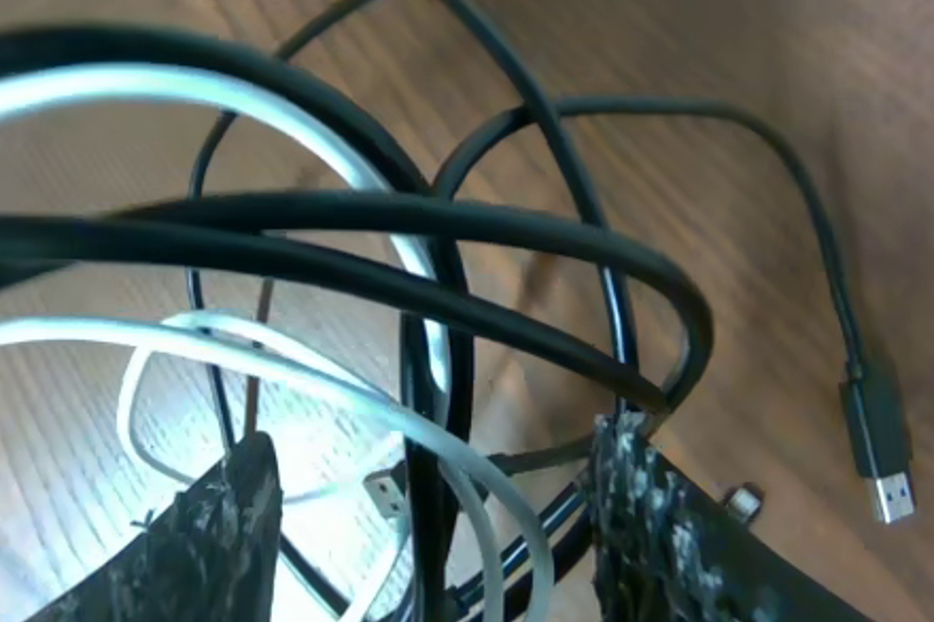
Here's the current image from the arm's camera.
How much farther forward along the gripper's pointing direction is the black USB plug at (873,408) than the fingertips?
Roughly 9.5 cm

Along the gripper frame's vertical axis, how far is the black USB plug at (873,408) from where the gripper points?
Down by 5.7 cm

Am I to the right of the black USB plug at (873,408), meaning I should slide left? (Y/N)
N

